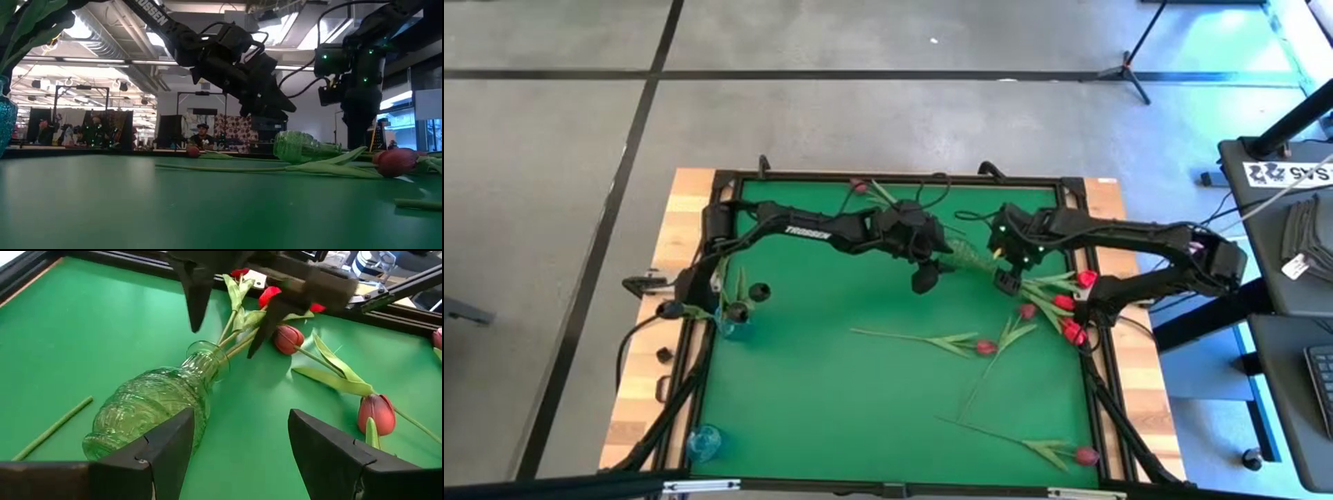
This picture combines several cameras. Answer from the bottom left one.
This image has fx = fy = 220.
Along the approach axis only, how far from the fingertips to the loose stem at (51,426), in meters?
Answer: 0.060 meters
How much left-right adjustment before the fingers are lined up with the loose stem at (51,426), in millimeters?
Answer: 151 millimeters left
